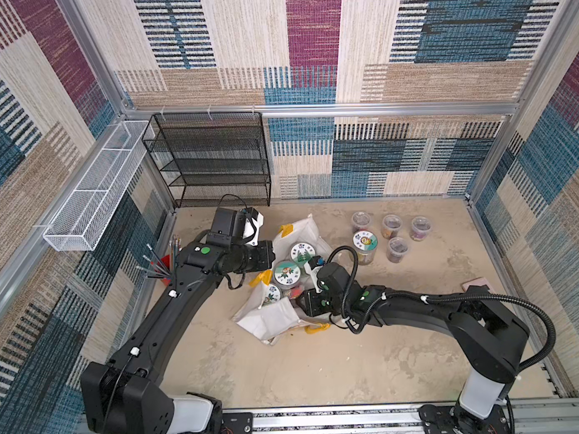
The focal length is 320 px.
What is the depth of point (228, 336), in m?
0.895
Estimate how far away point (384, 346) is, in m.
0.878
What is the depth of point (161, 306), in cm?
47.6
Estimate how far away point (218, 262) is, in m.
0.547
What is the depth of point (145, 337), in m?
0.437
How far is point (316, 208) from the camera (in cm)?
120.9
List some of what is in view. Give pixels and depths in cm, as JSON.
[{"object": "clear plastic seed jar", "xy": [362, 219], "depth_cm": 110.1}, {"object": "clear seed jar red contents", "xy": [392, 222], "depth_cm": 108.6}, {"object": "clear seed jar dark contents", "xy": [420, 225], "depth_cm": 107.6}, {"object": "red metal pencil bucket", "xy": [166, 260], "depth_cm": 93.5}, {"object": "bundle of coloured pencils", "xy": [175, 242], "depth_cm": 91.0}]
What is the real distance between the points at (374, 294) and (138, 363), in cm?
43.9
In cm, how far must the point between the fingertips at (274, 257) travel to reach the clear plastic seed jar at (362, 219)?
41.9
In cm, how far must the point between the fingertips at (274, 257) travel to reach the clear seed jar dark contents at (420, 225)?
54.8
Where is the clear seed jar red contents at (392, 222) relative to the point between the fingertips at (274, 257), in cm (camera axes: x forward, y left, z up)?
28.5, -37.1, 9.9
